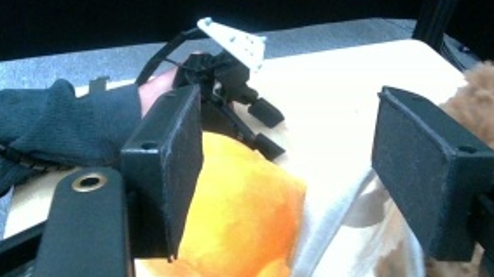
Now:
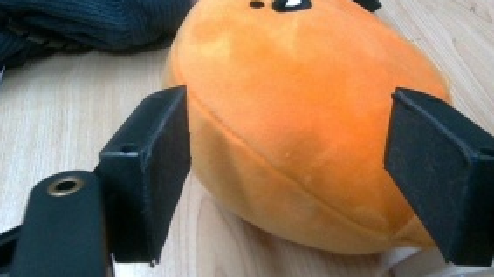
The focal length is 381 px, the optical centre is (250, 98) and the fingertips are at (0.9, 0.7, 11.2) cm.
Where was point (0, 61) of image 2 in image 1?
[13, 184]
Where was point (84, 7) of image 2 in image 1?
[72, 147]
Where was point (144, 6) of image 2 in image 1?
[112, 141]
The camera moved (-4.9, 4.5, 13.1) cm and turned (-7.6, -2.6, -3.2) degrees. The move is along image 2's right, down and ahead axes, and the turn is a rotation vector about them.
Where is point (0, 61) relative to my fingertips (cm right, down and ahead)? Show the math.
Match in image 1: (13, 184)
Lens distortion: small
Without the rotation = (13, 184) rotated by (7.6, 2.6, 3.2) degrees = (38, 118)
Disparity in y = 118 - 61 = 57 px
Pixels from centre = 118 - 98 = 20 px
Depth = (focal length × move down - pixels from centre × move ahead) / disparity = (381 × 4.5 - 20 × 13.1) / 57 = (1714.5 - 262) / 57 = 1452.5 / 57 = 25.5 cm
Right of the camera = (x - centre x) × depth / focal length = (0 - 250) × 25.5 / 381 = -16.7 cm
Down from the camera = (y - centre y) × depth / focal length = (61 - 98) × 25.5 / 381 = -2.5 cm
Offset = (right, down, depth) - fingertips = (-16.7, -2.5, 25.5) - (0.9, 0.7, 11.2) = (-17.6, -3.2, 14.3) cm
Between the fingers? no
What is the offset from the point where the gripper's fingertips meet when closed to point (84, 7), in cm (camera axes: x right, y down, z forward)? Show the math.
Match in image 1: (72, 147)
Lens distortion: small
Without the rotation = (72, 147) rotated by (7.6, 2.6, 3.2) degrees = (93, 86)
Disparity in y = 86 - 7 = 79 px
Pixels from centre = 86 - 98 = -12 px
Depth = (focal length × move down - pixels from centre × move ahead) / disparity = (381 × 4.5 - (-12) × 13.1) / 79 = (1714.5 - (-157.2)) / 79 = 1871.7 / 79 = 23.7 cm
Right of the camera = (x - centre x) × depth / focal length = (84 - 250) × 23.7 / 381 = -10.3 cm
Down from the camera = (y - centre y) × depth / focal length = (7 - 98) × 23.7 / 381 = -5.7 cm
Offset = (right, down, depth) - fingertips = (-10.3, -5.7, 23.7) - (0.9, 0.7, 11.2) = (-11.2, -6.4, 12.5) cm
Between the fingers? no
